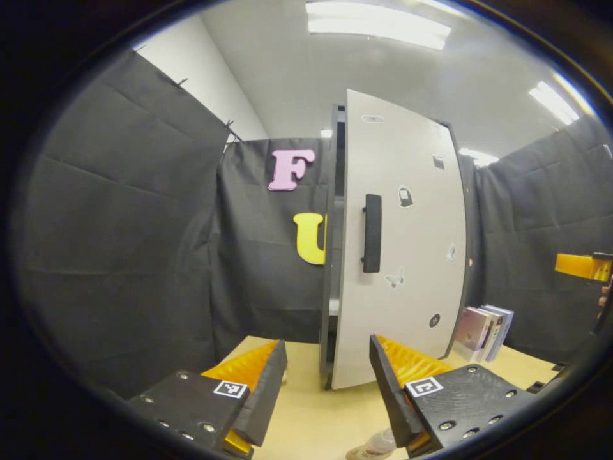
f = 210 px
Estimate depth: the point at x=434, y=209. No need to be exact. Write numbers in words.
Forty centimetres

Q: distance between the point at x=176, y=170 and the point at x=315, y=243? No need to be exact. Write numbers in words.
Eighty-nine centimetres

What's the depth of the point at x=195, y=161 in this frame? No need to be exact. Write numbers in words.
One hundred centimetres

